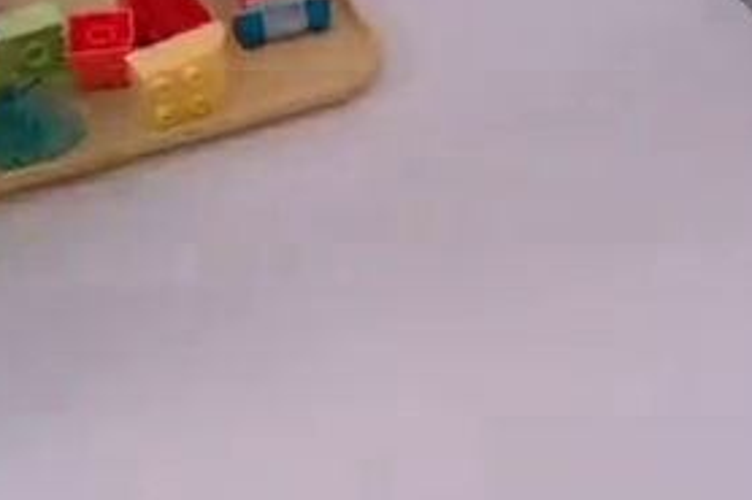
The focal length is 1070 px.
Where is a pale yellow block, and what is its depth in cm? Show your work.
Location: (182, 71)
Opposite edges: (142, 95), (226, 62)
Apparent span = √((226 − 142)² + (95 − 62)²) = 90 px
True span ≈ 4.1 cm
Depth = focal length × true span ÷ apparent span = 1070 × 4.1 ÷ 90 = 48.7 cm
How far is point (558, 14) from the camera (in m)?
0.535
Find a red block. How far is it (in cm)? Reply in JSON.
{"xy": [104, 33], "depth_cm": 50.8}
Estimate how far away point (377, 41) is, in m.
0.514
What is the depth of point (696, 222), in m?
0.446
